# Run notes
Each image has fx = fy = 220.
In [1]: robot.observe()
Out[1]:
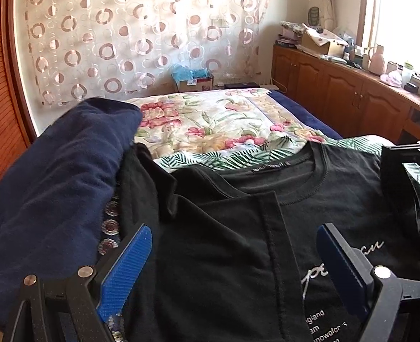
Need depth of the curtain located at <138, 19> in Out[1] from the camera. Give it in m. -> 1.38
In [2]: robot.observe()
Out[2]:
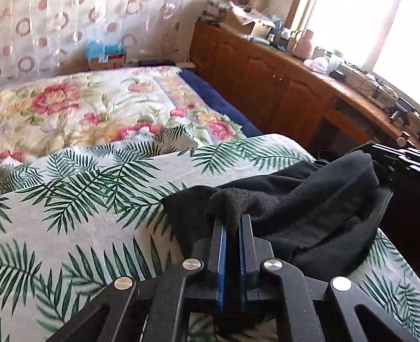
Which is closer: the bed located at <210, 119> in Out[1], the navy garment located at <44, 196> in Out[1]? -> navy garment
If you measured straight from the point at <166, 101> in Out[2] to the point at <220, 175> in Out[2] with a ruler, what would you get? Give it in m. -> 0.73
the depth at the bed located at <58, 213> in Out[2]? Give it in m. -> 0.19
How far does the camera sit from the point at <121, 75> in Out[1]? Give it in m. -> 1.63
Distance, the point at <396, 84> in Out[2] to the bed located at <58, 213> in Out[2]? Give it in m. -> 1.70
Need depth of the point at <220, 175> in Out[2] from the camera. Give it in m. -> 0.28
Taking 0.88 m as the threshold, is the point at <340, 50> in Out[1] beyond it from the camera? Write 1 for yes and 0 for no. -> 1
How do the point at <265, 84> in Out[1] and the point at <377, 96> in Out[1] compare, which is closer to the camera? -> point at <377, 96> in Out[1]
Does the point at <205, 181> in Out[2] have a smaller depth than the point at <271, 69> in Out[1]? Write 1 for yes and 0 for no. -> 1
